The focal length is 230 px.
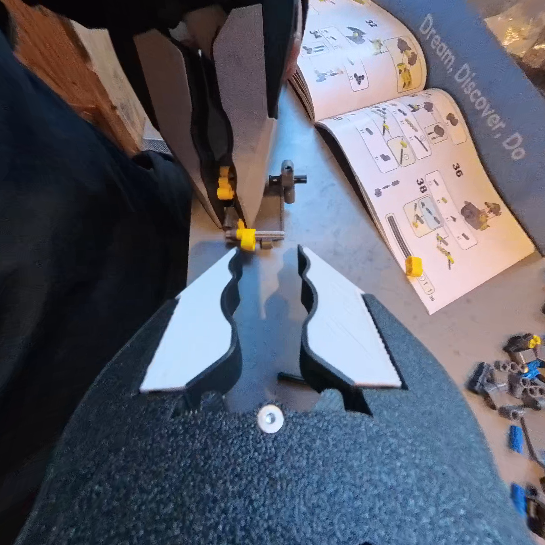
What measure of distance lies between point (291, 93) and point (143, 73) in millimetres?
133

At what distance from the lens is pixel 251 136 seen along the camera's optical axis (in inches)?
4.77

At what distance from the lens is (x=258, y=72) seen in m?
0.11

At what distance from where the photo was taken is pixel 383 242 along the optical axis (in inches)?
7.07

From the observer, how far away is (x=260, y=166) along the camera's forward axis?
0.426 feet

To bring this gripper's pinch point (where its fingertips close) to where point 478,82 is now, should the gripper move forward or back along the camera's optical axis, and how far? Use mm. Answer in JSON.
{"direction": "forward", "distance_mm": 37}

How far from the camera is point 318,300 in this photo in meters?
0.09

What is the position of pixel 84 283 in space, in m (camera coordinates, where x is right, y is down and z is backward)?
(-0.100, 0.006, -0.122)

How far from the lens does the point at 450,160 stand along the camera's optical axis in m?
0.20

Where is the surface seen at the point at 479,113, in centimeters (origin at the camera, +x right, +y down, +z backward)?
(17.9, -13.7, -19.7)

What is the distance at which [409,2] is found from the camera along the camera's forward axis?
0.21m

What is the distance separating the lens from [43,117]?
13.0 centimetres

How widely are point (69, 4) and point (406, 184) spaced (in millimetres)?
308

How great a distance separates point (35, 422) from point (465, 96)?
37.2 cm

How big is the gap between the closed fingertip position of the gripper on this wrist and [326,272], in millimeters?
53

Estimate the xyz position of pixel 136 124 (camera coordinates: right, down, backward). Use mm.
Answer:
(-509, -555, -856)

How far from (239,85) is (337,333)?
0.406 feet

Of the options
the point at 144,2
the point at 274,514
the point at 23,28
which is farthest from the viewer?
the point at 23,28

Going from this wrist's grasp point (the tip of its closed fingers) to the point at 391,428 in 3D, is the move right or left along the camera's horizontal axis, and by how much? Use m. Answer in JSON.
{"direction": "right", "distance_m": 0.027}

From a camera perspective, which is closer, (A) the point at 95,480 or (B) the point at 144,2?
(A) the point at 95,480

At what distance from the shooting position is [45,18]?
0.51m

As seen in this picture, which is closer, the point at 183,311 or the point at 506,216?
the point at 183,311

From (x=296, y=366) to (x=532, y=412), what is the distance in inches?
6.66

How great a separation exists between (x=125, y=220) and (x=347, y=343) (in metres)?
0.16

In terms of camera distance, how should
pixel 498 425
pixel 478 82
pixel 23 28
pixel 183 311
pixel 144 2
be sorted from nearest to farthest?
pixel 183 311, pixel 144 2, pixel 498 425, pixel 478 82, pixel 23 28

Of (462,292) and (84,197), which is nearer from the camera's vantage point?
(84,197)

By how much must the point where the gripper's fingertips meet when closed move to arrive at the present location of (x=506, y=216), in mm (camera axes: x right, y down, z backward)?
(206, -35, -48)
